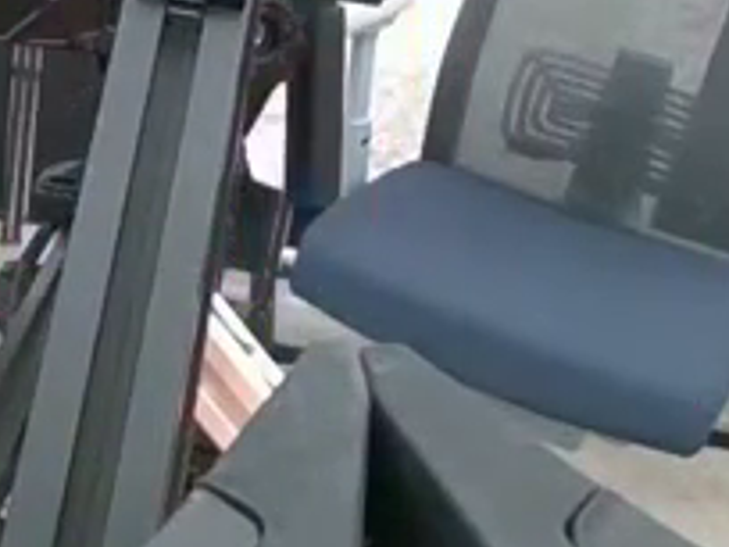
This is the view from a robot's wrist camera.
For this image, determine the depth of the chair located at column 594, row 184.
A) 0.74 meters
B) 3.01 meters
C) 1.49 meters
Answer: C)
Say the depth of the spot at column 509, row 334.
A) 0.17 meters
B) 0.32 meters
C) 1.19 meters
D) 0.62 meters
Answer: C)
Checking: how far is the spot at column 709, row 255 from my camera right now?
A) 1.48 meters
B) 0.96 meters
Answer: A)
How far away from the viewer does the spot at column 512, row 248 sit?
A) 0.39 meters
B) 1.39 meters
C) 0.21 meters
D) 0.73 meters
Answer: B)
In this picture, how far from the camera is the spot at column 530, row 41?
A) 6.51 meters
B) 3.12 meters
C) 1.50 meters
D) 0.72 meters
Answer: C)
